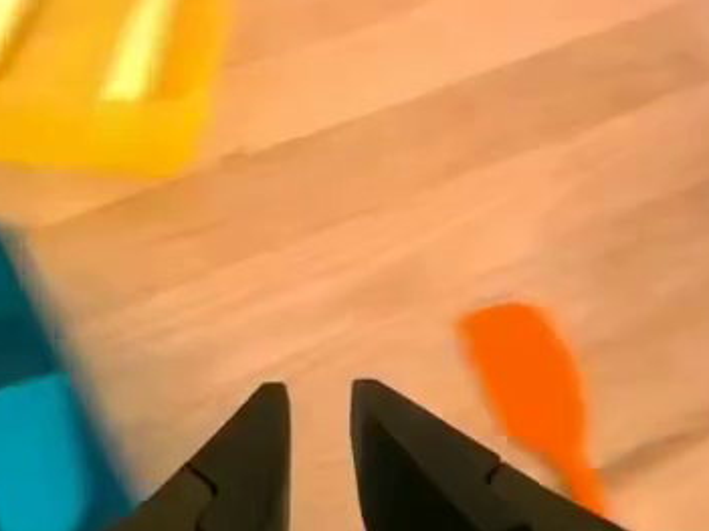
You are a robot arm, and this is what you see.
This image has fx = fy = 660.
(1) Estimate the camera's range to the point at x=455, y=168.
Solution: about 32.6 cm
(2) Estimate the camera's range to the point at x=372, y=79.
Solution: about 33.3 cm
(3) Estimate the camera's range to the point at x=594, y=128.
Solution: about 35.3 cm
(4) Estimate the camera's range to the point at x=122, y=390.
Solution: about 25.5 cm
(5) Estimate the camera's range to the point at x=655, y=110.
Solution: about 36.5 cm
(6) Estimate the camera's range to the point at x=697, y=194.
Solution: about 35.2 cm
